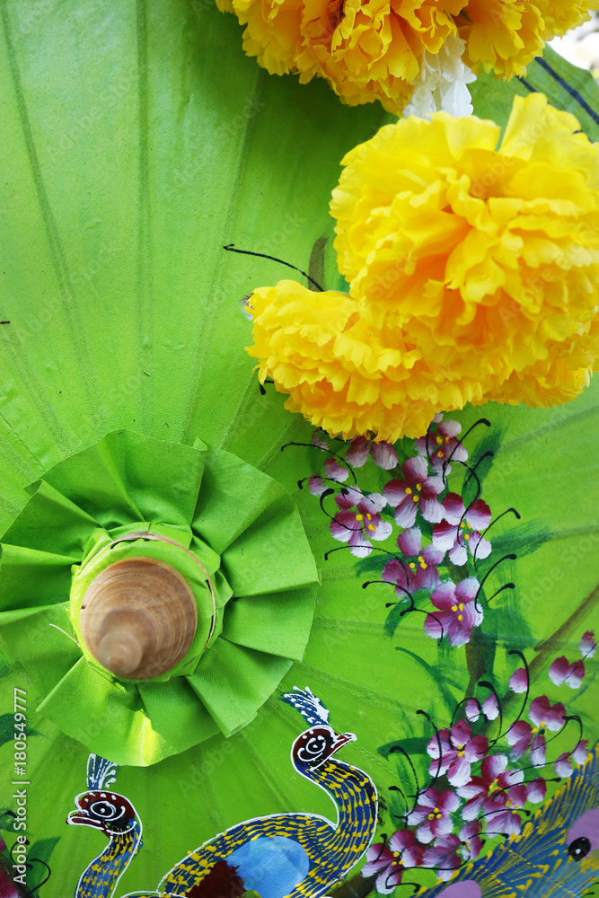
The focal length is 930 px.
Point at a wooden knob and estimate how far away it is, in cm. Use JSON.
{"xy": [138, 618], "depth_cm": 29.6}
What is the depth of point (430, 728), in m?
0.383
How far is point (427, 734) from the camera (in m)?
0.383
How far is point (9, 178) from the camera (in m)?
0.355
